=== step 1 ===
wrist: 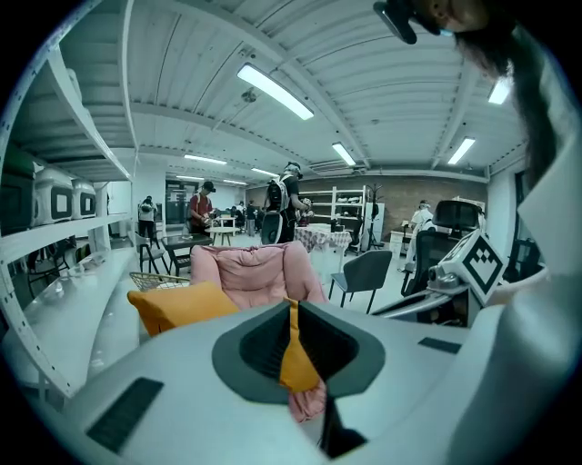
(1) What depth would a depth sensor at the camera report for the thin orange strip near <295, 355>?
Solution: About 38 centimeters.
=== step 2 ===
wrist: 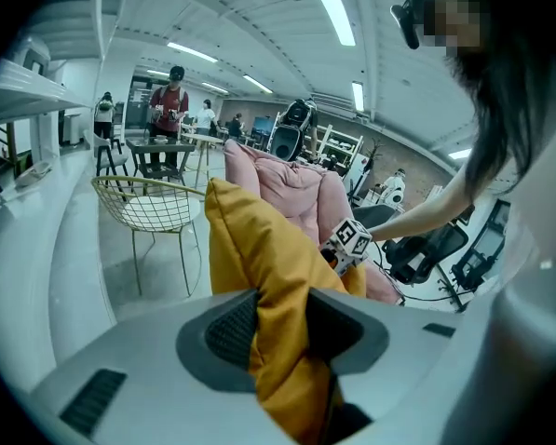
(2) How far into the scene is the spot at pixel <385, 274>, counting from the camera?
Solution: About 52 centimeters.
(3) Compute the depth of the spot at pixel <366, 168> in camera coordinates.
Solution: About 228 centimeters.
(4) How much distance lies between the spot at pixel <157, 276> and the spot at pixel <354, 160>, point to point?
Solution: About 446 centimeters.
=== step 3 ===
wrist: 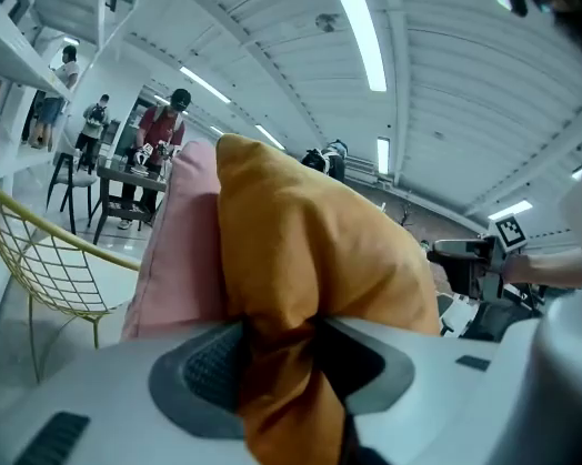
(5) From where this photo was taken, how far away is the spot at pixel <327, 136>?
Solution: About 366 centimeters.
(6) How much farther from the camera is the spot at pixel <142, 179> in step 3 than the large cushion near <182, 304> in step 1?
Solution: 66 centimeters.
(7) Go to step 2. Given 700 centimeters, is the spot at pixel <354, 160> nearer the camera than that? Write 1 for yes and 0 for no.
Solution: 1
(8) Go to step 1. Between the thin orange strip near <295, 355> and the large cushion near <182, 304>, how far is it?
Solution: About 39 centimeters.
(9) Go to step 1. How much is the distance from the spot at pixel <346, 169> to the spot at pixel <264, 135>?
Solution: About 262 centimeters.
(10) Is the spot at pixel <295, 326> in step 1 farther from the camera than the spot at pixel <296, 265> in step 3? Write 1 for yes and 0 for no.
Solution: 1
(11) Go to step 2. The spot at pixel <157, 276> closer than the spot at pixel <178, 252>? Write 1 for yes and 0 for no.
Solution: 1
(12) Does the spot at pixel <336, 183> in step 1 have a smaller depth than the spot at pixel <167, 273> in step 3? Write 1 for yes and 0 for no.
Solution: 0
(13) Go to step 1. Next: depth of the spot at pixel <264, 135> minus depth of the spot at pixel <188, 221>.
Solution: About 81 centimeters.
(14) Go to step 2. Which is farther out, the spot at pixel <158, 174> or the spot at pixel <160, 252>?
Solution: The spot at pixel <158, 174>.
